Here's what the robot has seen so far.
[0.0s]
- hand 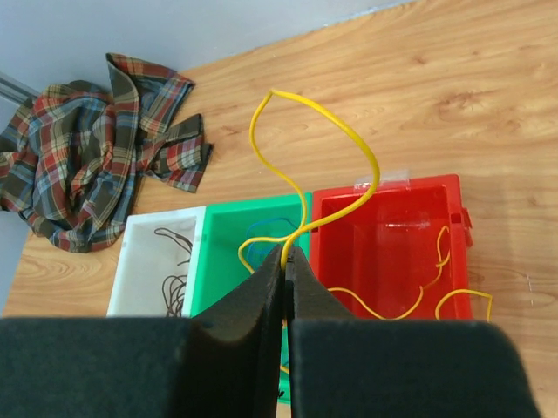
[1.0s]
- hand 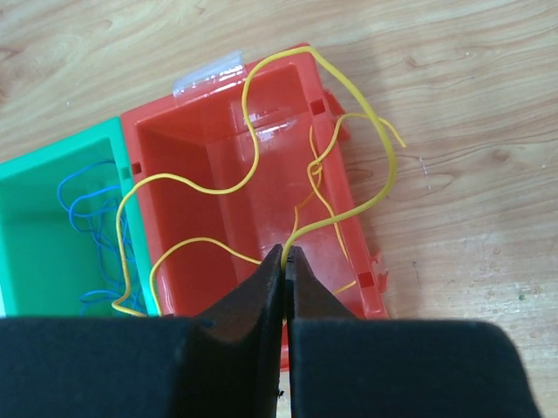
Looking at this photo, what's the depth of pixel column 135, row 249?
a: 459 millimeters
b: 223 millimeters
b
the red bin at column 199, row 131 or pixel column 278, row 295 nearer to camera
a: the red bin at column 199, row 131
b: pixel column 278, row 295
b
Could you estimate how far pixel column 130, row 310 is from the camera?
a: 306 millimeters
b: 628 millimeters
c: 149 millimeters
a
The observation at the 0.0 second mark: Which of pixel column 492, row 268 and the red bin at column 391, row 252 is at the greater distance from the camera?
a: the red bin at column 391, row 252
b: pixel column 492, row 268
a
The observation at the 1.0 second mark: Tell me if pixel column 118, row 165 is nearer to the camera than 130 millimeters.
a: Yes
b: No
b
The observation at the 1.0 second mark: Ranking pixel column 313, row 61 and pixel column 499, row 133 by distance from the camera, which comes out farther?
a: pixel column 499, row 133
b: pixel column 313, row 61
a
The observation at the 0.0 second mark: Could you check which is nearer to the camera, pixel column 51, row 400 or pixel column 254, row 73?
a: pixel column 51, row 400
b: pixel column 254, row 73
a
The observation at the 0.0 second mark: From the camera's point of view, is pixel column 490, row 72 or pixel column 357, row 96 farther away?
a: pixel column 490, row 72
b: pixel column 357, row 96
b
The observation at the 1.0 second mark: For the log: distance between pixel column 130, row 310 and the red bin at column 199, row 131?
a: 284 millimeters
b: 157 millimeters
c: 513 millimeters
b
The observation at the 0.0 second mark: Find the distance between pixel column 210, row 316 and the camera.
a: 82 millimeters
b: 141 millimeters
a
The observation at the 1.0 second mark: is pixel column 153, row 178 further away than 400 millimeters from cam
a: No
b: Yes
a
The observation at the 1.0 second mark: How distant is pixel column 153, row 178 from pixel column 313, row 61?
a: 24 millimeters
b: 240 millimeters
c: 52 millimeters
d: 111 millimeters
d
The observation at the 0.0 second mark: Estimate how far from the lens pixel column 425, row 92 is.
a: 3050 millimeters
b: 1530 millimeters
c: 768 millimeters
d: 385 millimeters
d
